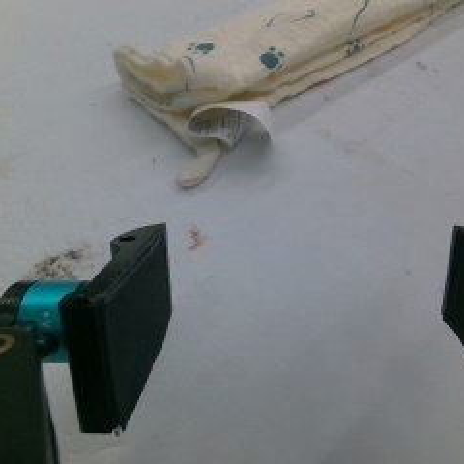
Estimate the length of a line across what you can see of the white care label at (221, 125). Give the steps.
Real span ≈ 3.8 cm
Edge pixels: (190, 131), (269, 118)
Apparent span = √((269 - 190)² + (131 - 118)²) = 80 px
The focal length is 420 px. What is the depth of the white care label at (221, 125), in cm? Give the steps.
Depth = focal length · real span / apparent span = 420 · 3.8 / 80 = 19.9 cm
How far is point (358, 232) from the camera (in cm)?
17.5
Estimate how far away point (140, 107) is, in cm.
22.7
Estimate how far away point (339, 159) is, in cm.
20.5
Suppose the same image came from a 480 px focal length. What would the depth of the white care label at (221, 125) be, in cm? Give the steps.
Depth = focal length · real span / apparent span = 480 · 3.8 / 80 = 22.8 cm
